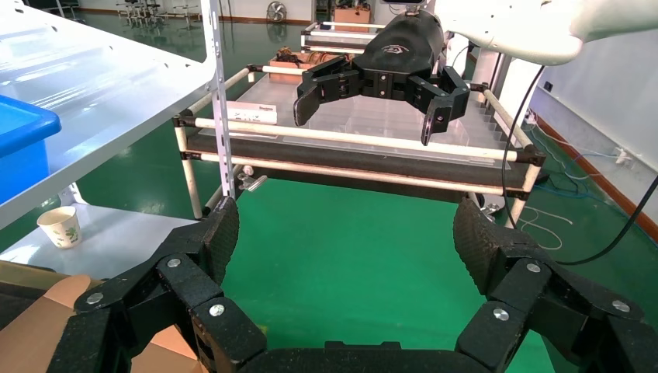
After spinning the image half a turn, is the paper cup on the right-hand side?
A) yes B) no
A) yes
Which side edge of the image is the paper cup close to, right or left?
A) left B) right
A) left
